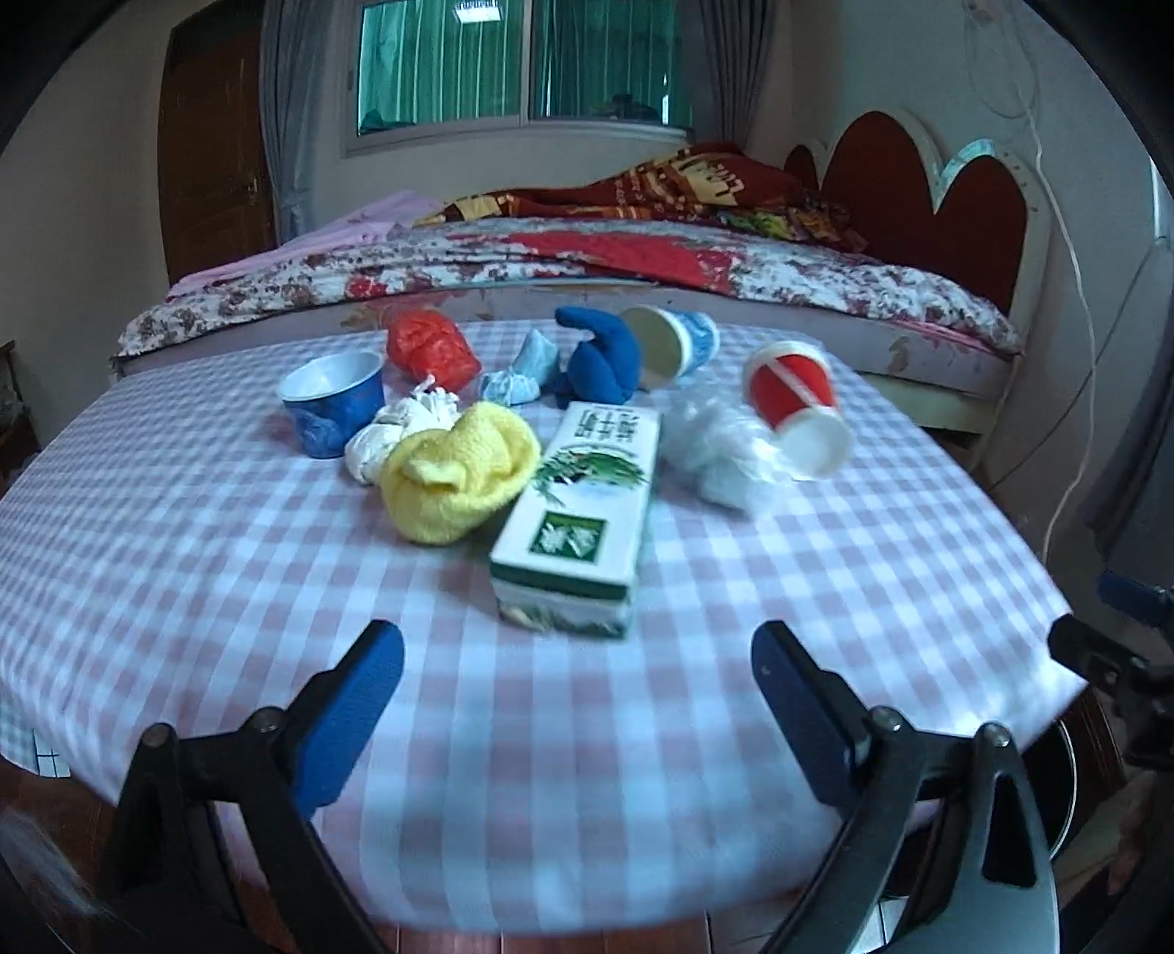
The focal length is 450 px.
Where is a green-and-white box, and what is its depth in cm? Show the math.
Location: (580, 514)
Edge pixels: (513, 505), (644, 526)
Apparent size = √((644 - 513)² + (526 - 505)²) = 133 px
Real size ≈ 5.3 cm
Distance from the camera = focal length × real size / apparent size = 450 × 5.3 / 133 = 17.9 cm
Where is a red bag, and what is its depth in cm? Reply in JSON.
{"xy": [430, 349], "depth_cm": 32.4}
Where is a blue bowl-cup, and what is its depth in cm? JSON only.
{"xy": [334, 401], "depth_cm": 24.8}
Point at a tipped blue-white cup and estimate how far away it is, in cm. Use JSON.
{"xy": [672, 346], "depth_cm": 31.7}
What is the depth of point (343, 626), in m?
0.173
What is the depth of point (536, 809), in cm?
11.9
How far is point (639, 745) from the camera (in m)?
0.137
